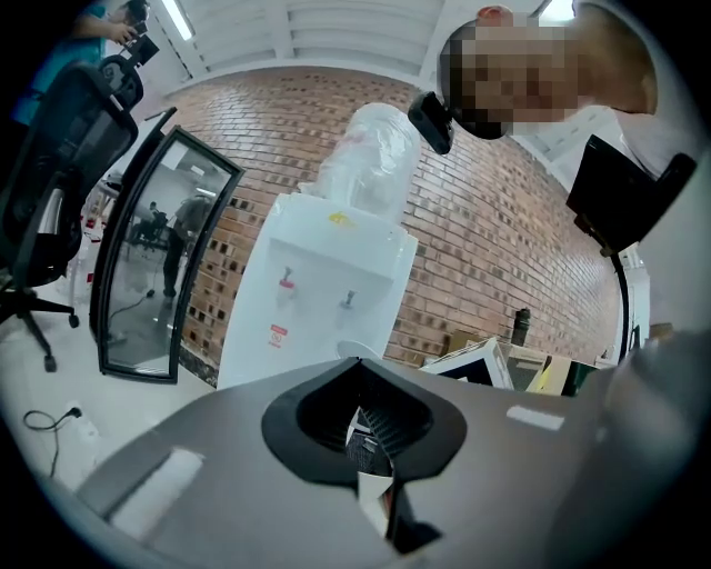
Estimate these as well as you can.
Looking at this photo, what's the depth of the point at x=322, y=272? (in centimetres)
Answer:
I'd say 28.0cm.
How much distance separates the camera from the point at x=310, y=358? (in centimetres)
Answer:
Looks like 28.7cm.
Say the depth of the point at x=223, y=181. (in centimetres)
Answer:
The camera is 51.6cm from the point at x=223, y=181.
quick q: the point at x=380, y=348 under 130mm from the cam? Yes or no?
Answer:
no
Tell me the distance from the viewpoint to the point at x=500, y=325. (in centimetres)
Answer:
72.6cm, roughly.
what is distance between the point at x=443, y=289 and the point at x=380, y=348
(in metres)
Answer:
Somewhere around 0.562m.
